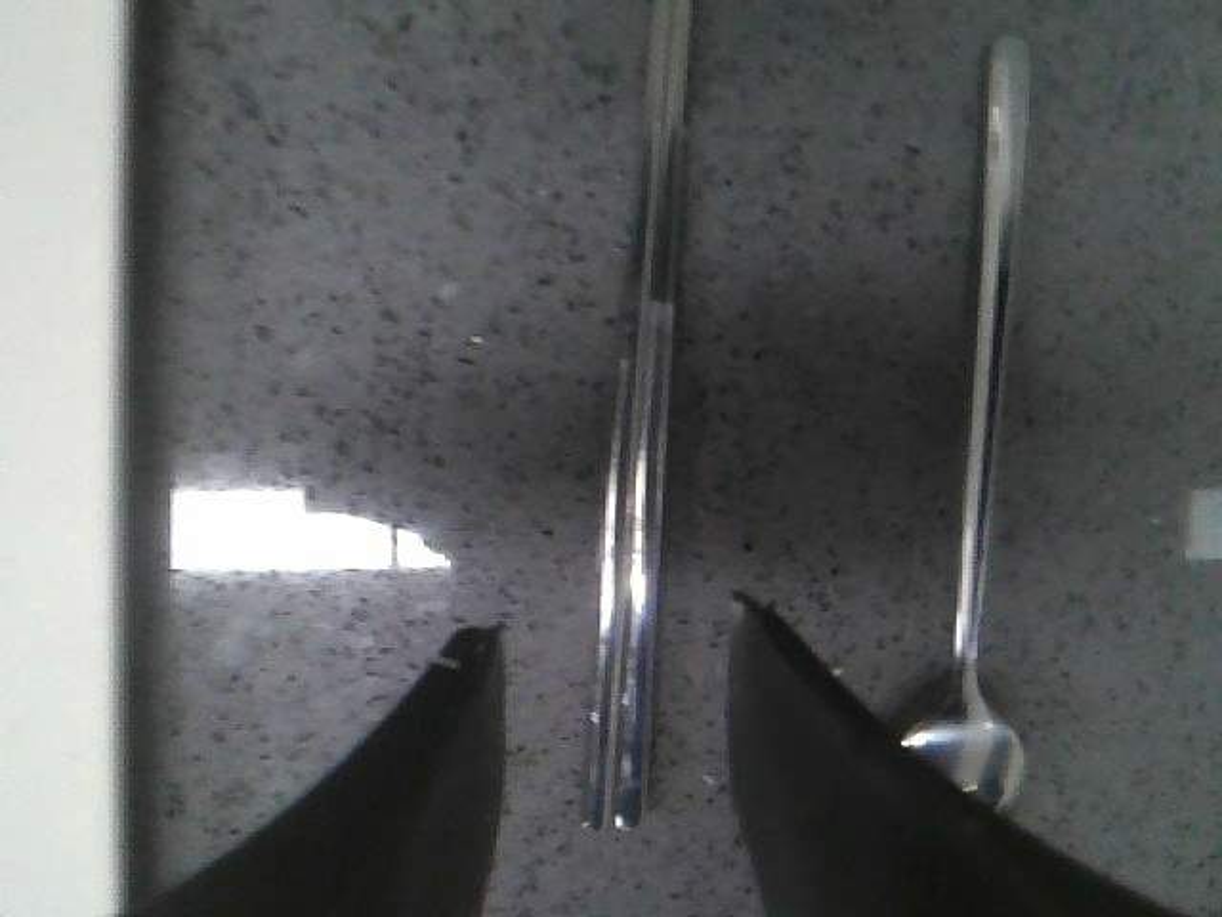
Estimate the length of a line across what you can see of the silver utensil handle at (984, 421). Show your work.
Actual span ≈ 13.4 cm
Opposite edges: (968, 664), (1011, 39)
Span in the image = √((1011 - 968)² + (664 - 39)²) = 626 px
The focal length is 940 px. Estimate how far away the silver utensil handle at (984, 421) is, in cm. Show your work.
Depth = focal length × actual span / span in the image = 940 × 13.4 / 626 = 20.1 cm
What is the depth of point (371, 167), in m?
0.19
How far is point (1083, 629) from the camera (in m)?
0.22
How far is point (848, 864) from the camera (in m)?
0.07
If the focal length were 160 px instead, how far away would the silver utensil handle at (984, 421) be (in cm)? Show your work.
Depth = focal length × actual span / span in the image = 160 × 13.4 / 626 = 3.4 cm
